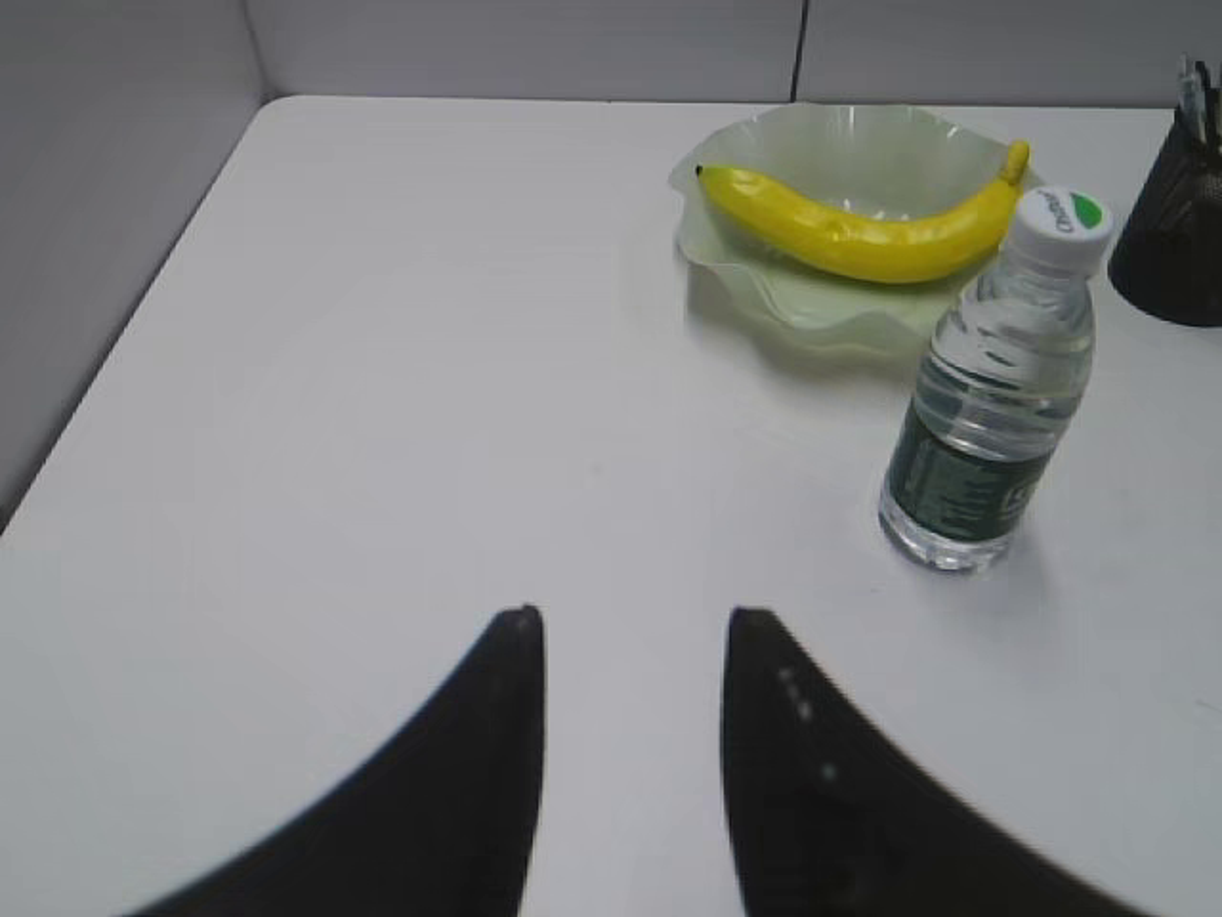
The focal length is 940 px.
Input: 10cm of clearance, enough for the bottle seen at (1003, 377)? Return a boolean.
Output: true
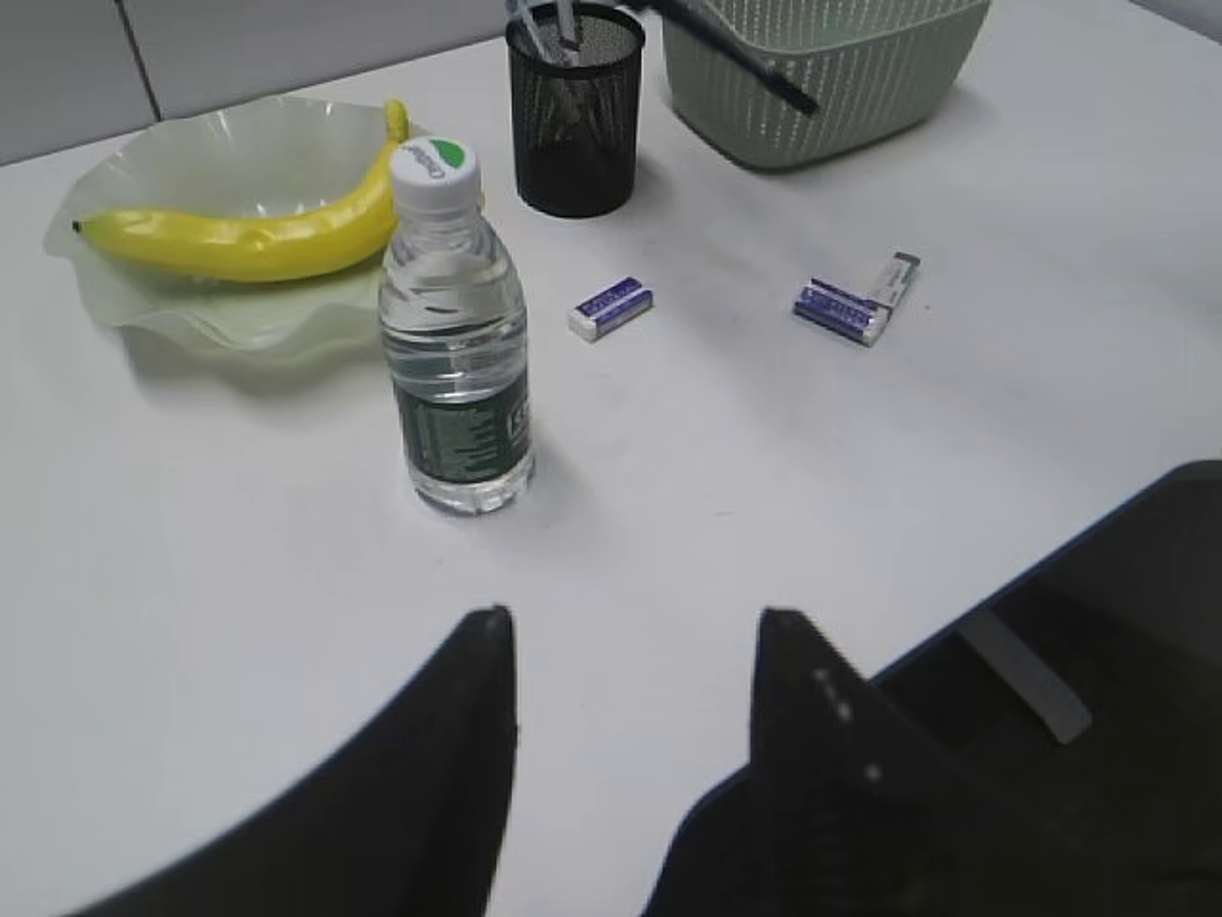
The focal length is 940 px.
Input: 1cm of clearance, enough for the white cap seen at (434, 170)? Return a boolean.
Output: false
